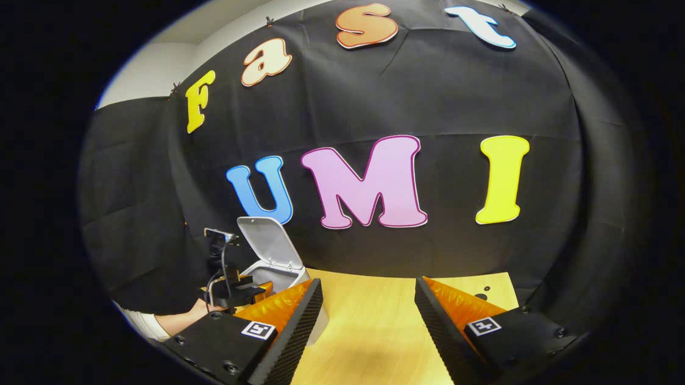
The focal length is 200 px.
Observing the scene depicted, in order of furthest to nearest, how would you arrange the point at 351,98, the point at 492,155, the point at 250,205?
the point at 250,205
the point at 351,98
the point at 492,155

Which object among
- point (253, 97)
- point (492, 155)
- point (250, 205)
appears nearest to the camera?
point (492, 155)

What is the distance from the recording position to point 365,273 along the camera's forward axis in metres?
0.749

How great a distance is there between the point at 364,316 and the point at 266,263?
1.283 ft

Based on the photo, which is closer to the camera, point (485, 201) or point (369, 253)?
point (485, 201)

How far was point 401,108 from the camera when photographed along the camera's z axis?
1.518 feet

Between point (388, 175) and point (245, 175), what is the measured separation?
578mm

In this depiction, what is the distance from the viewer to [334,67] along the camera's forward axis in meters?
0.480

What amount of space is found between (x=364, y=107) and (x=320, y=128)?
0.150 meters

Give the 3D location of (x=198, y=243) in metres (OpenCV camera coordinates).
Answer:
(-0.839, 0.319, 0.876)

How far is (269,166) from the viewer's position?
0.689 meters

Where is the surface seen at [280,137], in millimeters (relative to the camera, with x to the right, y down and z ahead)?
(-215, -213, 634)

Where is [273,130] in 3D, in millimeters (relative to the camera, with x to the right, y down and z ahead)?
(-244, -249, 633)

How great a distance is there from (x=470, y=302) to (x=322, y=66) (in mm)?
675

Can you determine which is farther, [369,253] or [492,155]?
[369,253]

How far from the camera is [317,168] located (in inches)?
24.27

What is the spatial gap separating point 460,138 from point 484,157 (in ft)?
0.295

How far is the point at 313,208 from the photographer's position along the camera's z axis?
696 mm

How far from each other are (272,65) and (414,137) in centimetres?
58.1

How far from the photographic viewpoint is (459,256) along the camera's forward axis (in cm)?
56.2

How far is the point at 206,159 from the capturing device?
84.2 cm

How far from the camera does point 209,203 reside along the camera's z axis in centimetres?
94.6

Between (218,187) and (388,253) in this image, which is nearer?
(388,253)
